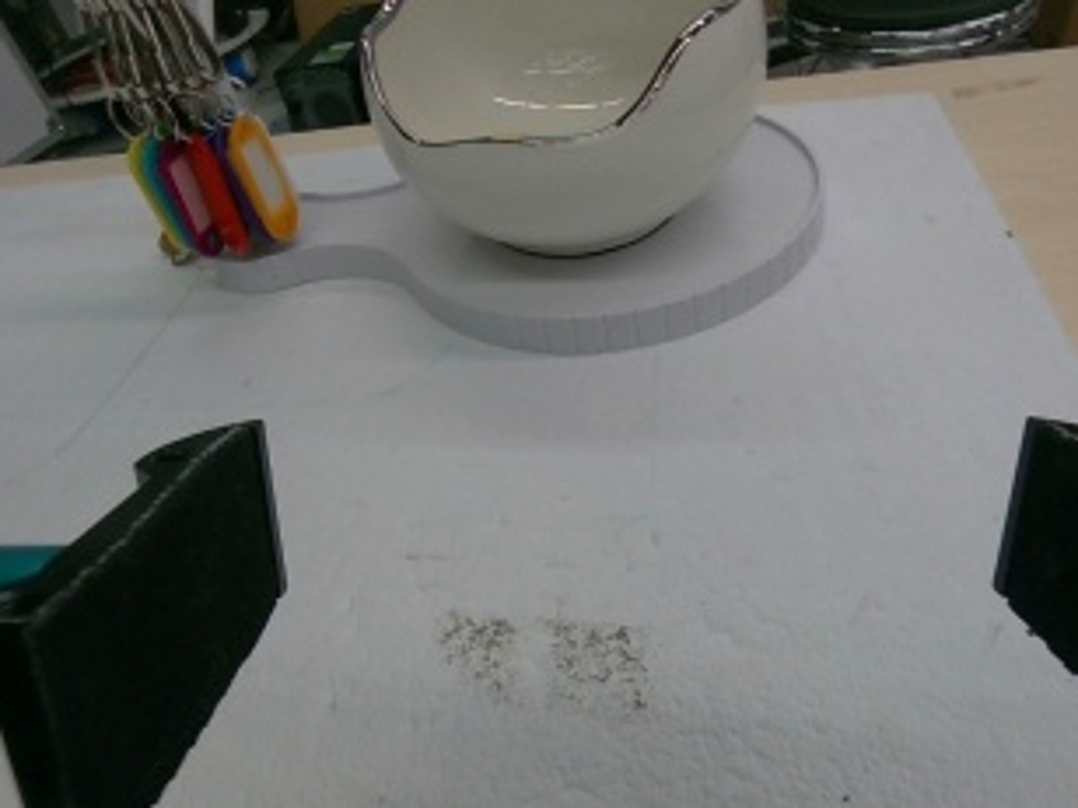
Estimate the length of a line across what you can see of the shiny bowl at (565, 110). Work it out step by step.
Physical span: about 11.8 cm
Opposite edges: (376, 127), (747, 127)
Apparent span = 747 - 376 = 371 px
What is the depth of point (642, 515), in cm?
20.2
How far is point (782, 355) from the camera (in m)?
0.238
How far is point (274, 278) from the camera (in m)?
0.313
